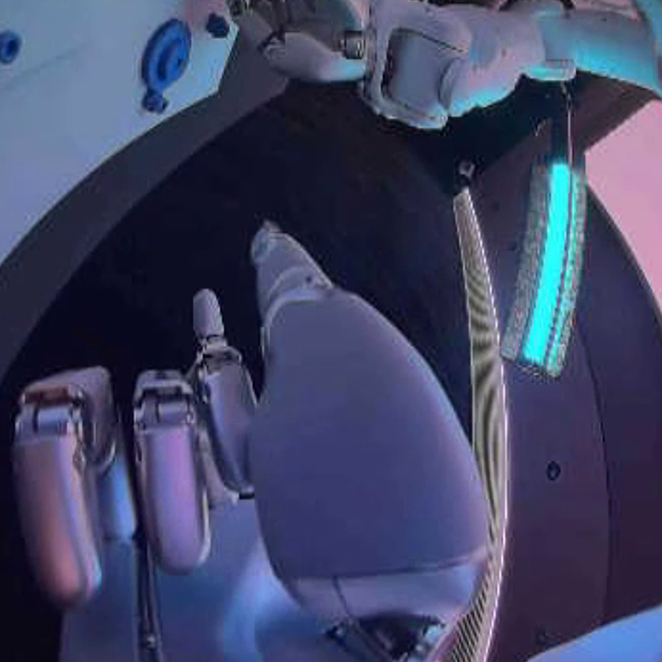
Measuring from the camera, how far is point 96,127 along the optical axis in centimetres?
13.4

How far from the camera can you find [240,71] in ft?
1.110

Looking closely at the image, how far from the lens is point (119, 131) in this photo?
0.547ft

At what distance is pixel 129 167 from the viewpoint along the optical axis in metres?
0.222

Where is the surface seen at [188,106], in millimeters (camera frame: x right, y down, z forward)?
(-180, -252, 266)

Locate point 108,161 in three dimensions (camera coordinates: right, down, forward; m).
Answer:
(-0.222, -0.149, 0.180)

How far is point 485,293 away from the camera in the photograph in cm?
178.5

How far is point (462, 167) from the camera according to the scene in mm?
2359

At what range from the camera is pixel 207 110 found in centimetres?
32.7

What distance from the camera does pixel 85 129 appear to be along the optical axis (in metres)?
0.122

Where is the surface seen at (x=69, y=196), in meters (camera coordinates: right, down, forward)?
(-0.238, -0.110, 0.147)

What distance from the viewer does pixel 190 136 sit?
0.331 meters
